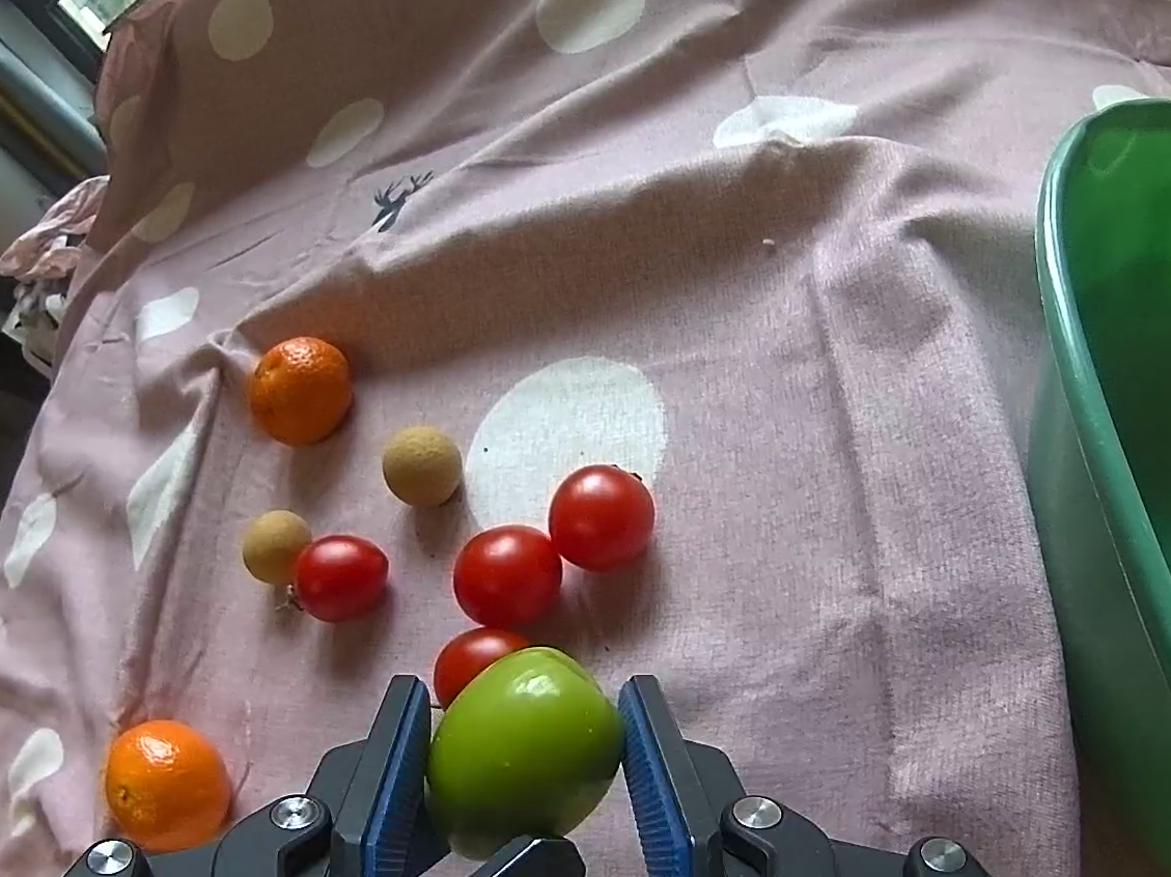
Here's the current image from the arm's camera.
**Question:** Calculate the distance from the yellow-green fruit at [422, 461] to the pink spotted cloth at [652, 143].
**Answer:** 178 millimetres

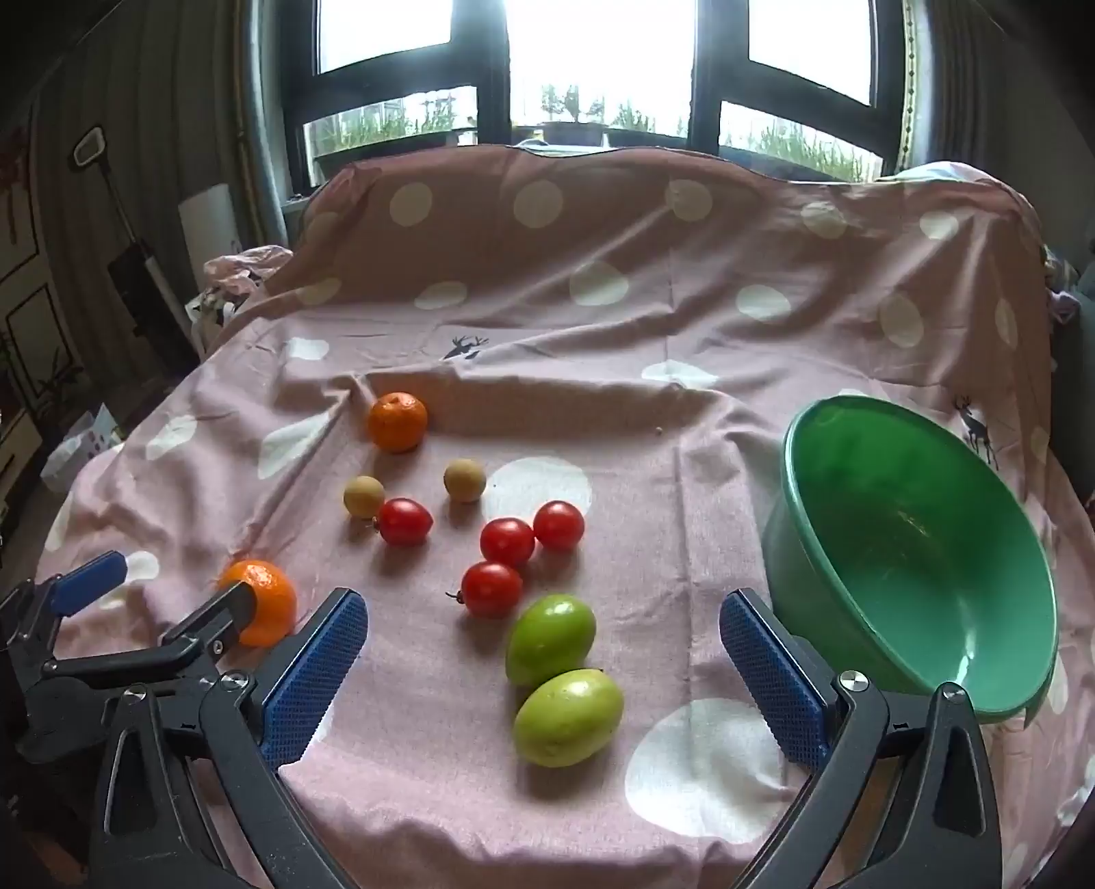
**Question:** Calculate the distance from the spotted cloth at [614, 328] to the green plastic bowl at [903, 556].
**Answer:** 322 millimetres

